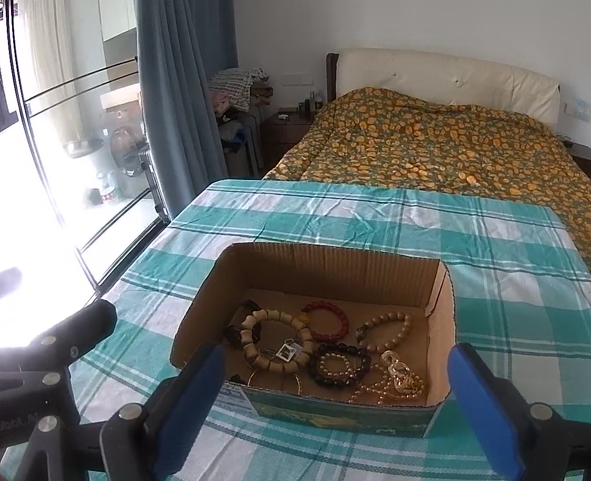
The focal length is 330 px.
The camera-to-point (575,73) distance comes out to 149.7 centimeters.
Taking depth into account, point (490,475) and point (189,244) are 62.1 centimeters apart.
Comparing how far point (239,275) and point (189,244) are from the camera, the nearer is point (239,275).
